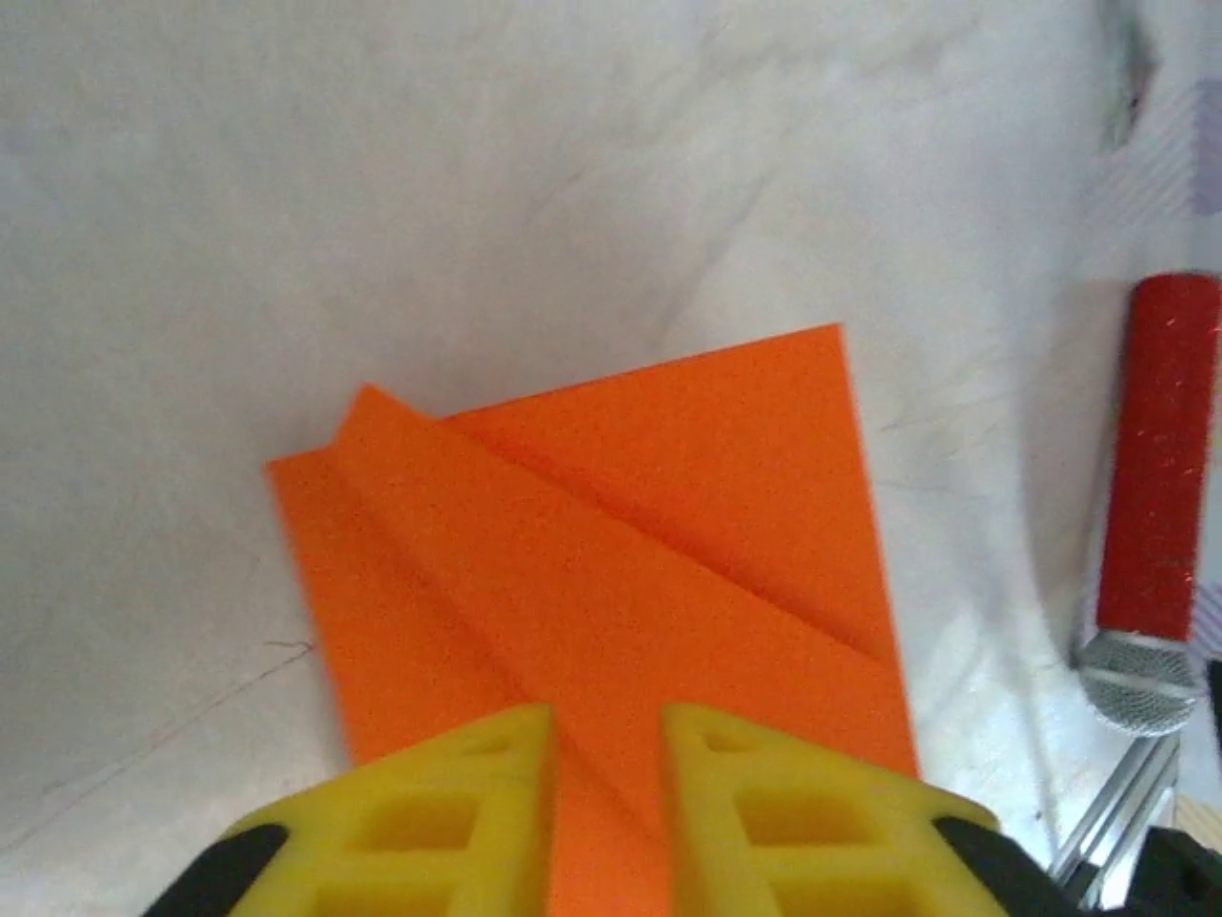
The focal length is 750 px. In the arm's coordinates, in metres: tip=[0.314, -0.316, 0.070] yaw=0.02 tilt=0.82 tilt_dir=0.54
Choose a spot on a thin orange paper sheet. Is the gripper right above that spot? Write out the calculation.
Thin orange paper sheet: at (548, 610)
Going straight down, the gripper lands at: (407, 650)
Error right in the image ≈ 0.023 m
Error up in the image ≈ 0.005 m
Image right, in the arm's axes = (cos(yaw), sin(yaw)) = (cos(0.02), sin(0.02)) = (1.000, 0.020)
Image up, in the arm's axes = (-sin(yaw), cos(yaw)) = (-0.020, 1.000)
Move = error right × image right + error up × image up = 0.023 × (1.000, 0.020) + 0.005 × (-0.020, 1.000) = (0.023, 0.005) m
New position = tip + move = (0.314, -0.316) + (0.023, 0.005) = (0.337, -0.311) m
Distance to move = √(0.023² + 0.005²) = 0.024 m
Lined up (within 0.02 m)? 0.024 ≥ 0.02, so no
